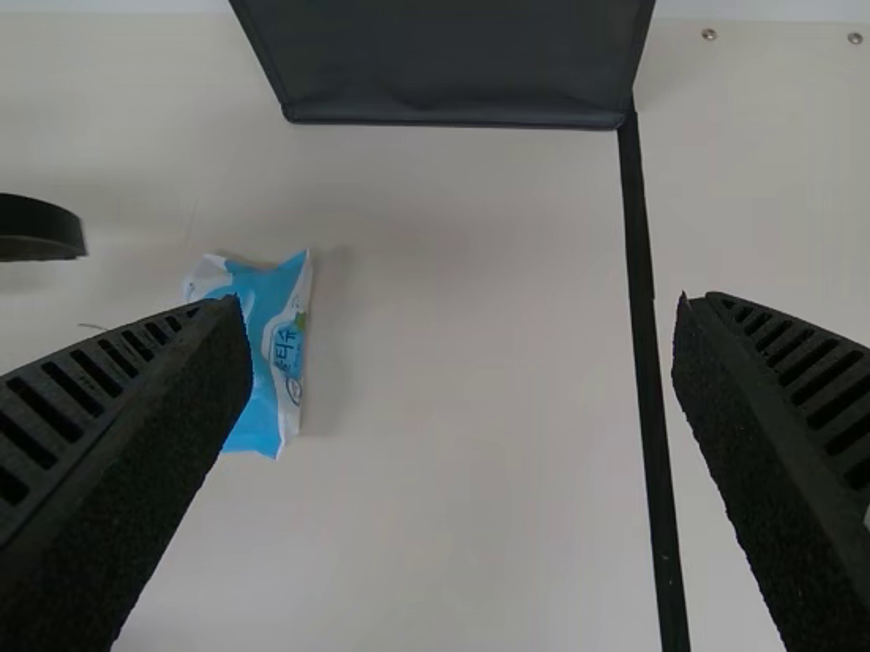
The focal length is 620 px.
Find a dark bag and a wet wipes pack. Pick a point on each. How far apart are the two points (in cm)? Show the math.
Dark bag: pixel (390, 8), depth ≈ 43.4 cm
Wet wipes pack: pixel (272, 292), depth ≈ 43.7 cm
Gap in the image plane ≈ 21.7 cm
Depth gap = 43.7 − 43.4 = 0.3 cm
Distance = √(gap in the image plane² + depth gap²) = √(21.7² + 0.3²) = 21.7 cm
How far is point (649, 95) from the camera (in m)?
0.561
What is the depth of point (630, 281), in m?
0.482
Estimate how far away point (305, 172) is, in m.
0.516
